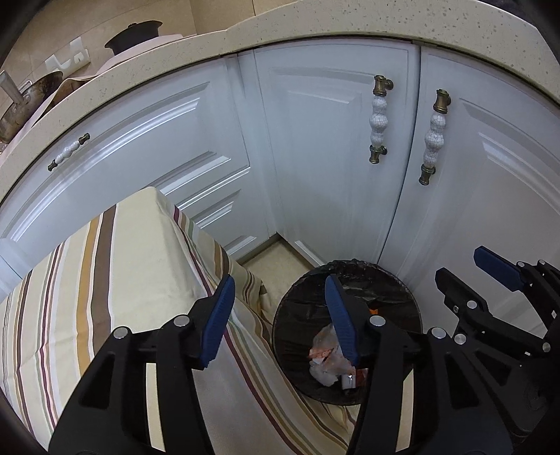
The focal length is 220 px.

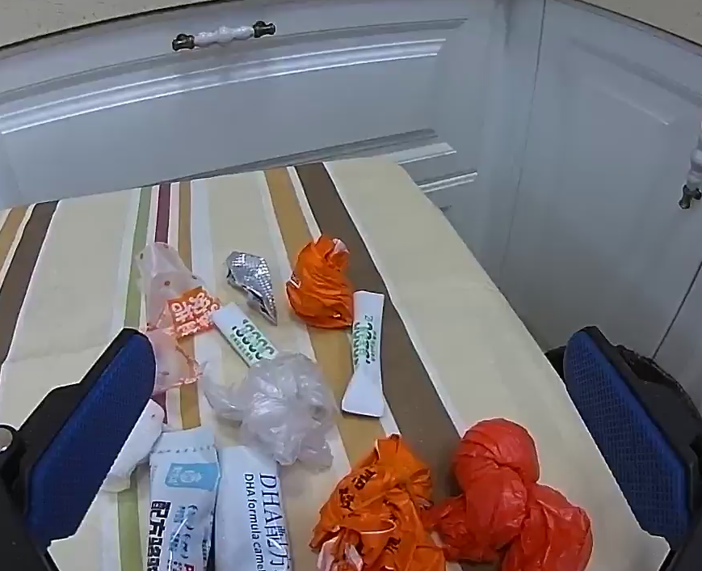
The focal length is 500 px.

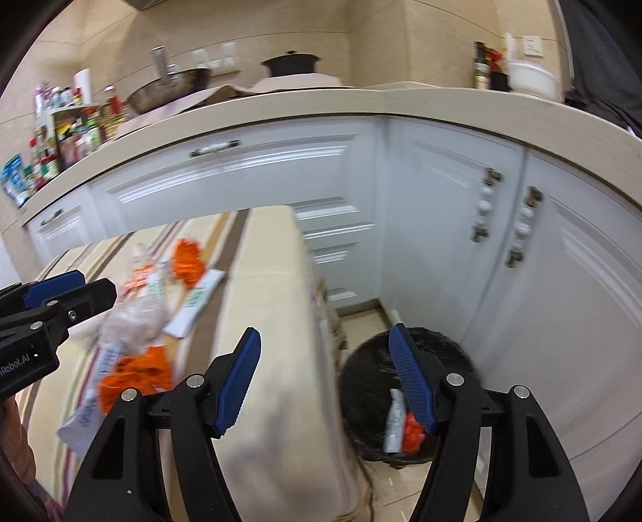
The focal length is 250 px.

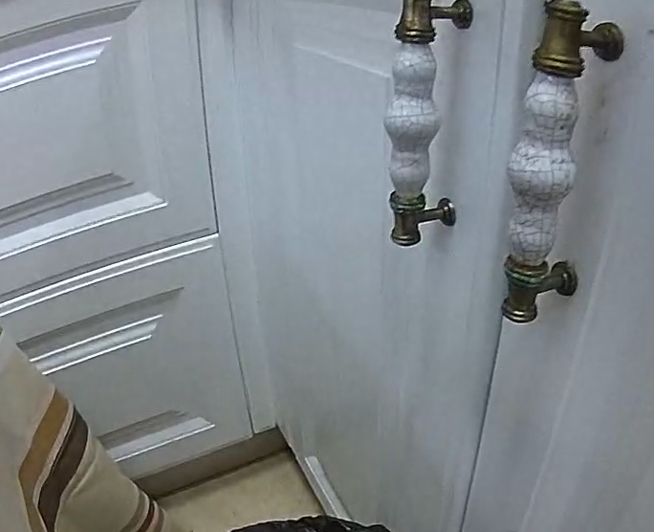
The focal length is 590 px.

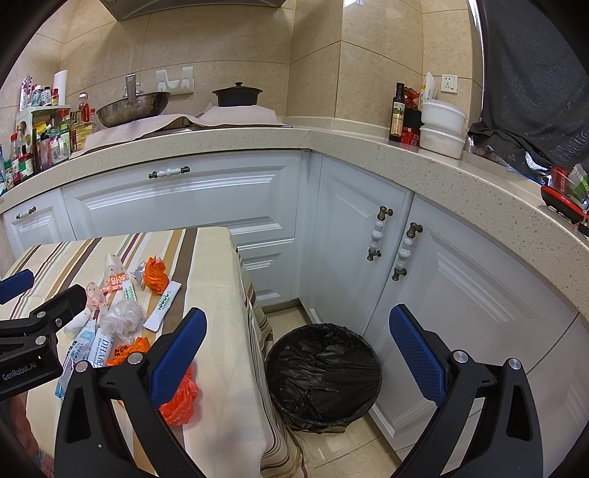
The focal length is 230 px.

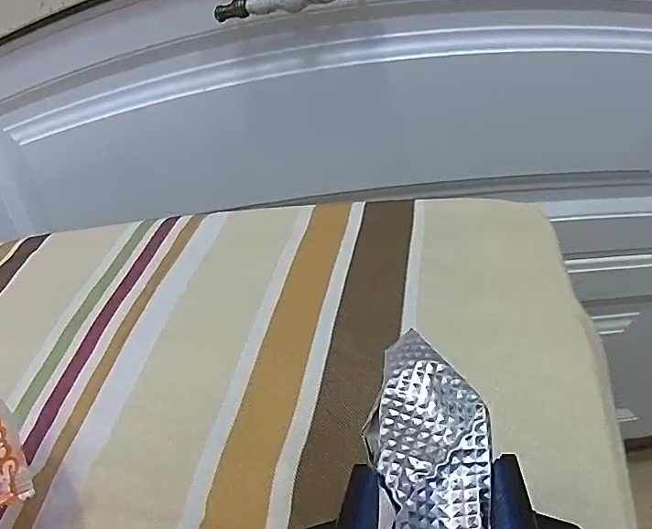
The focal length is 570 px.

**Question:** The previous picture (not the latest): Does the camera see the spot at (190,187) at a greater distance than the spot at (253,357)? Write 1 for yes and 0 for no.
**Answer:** 1

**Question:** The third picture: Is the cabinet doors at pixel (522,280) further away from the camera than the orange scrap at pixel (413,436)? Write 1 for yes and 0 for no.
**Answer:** 0

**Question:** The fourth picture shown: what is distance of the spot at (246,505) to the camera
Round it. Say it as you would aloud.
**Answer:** seventy-nine centimetres

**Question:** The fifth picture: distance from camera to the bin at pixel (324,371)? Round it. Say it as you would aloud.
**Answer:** fifty-one centimetres

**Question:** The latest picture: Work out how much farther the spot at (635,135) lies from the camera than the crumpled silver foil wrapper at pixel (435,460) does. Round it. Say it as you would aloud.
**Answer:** thirty-two centimetres

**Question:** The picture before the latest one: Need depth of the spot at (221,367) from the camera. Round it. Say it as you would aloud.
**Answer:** twenty-two centimetres

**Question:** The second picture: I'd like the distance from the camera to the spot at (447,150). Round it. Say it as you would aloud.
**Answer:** seventy-four centimetres

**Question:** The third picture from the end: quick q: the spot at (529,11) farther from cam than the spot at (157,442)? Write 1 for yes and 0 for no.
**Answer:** 0

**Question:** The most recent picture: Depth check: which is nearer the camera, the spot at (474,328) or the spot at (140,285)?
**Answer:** the spot at (474,328)

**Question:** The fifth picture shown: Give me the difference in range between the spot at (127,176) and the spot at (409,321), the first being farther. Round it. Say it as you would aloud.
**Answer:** thirty-eight centimetres

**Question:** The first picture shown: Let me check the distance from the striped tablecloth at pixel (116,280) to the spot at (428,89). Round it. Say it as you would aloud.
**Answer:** thirty-nine centimetres

